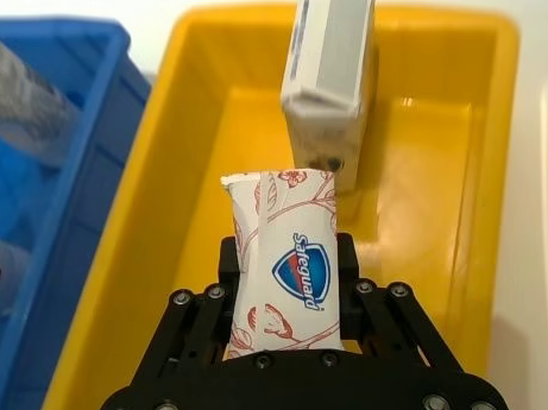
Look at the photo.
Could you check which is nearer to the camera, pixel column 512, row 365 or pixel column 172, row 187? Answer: Pixel column 512, row 365
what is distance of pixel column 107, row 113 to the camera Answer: 27.6 cm
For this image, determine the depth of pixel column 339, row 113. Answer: 18.8 cm
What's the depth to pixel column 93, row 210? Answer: 27.6 cm
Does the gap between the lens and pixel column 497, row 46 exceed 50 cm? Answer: No
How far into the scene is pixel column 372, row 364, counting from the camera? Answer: 11.8 cm
